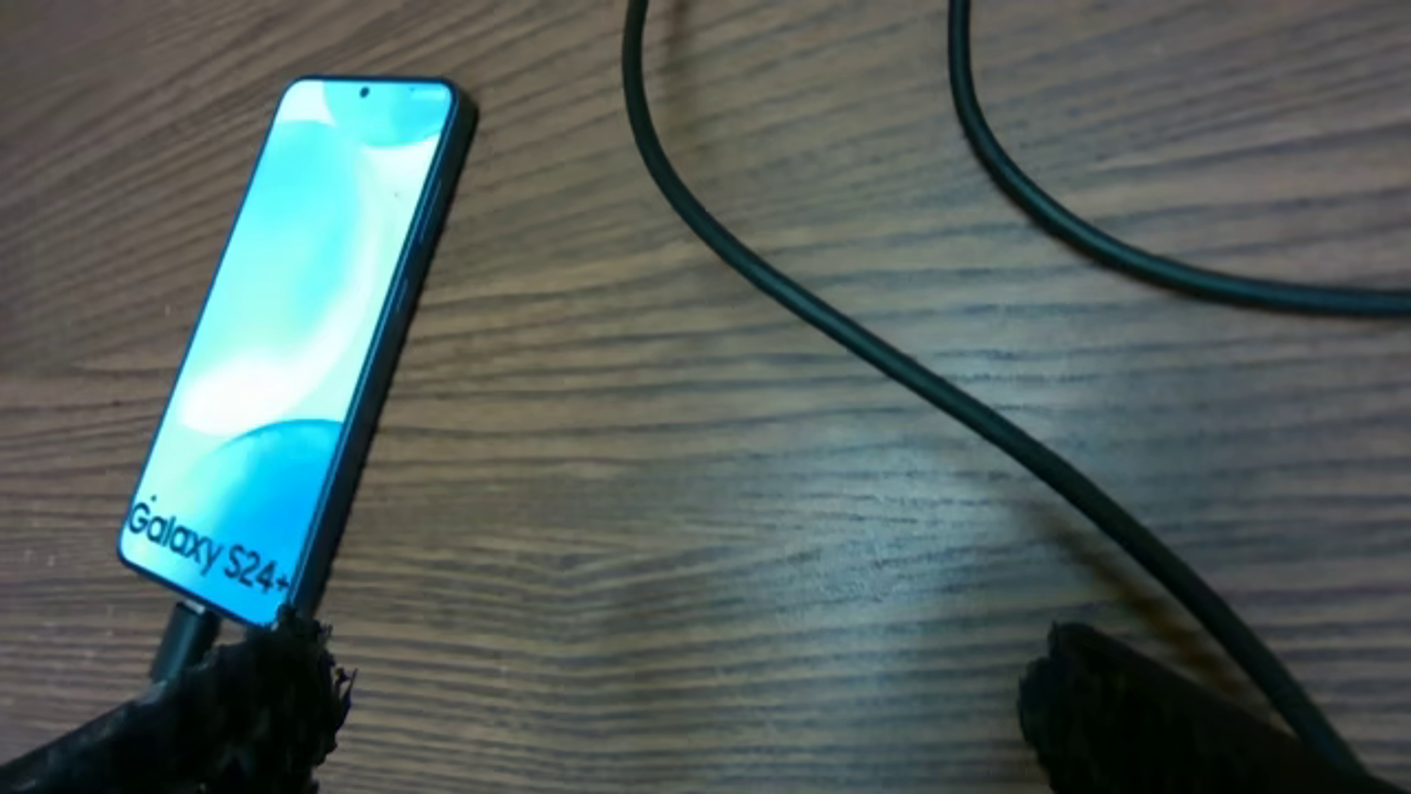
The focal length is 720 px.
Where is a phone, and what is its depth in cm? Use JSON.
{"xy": [243, 499], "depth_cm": 19.4}
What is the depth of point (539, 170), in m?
0.194
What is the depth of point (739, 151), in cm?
17.4
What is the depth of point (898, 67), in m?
0.165
